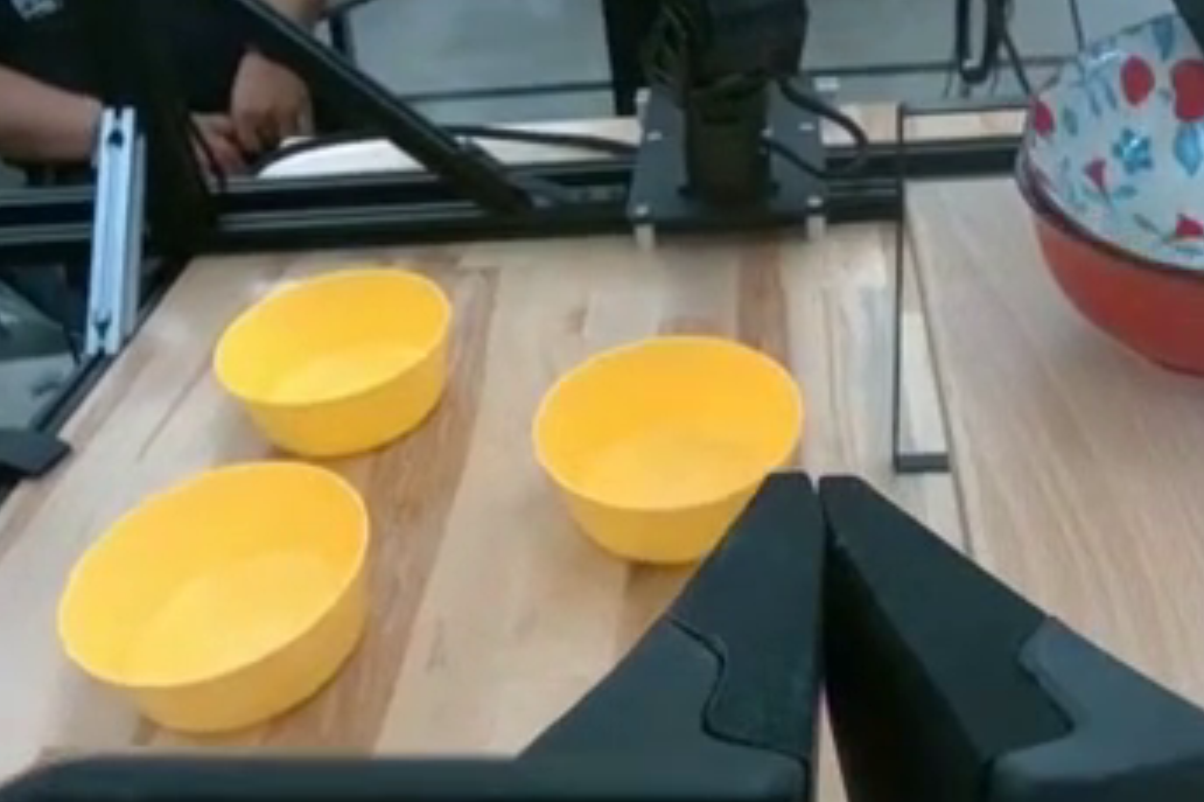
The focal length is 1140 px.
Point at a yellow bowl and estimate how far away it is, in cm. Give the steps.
Location: (215, 597)
Edge pixels: (64, 597), (365, 597)
Apparent size = 365 - 64 = 301 px
Real size: about 11.8 cm
Depth = focal length * real size / apparent size = 1140 * 11.8 / 301 = 44.7 cm
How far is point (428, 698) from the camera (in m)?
0.447
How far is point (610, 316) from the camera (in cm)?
66.1
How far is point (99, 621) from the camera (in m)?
0.448
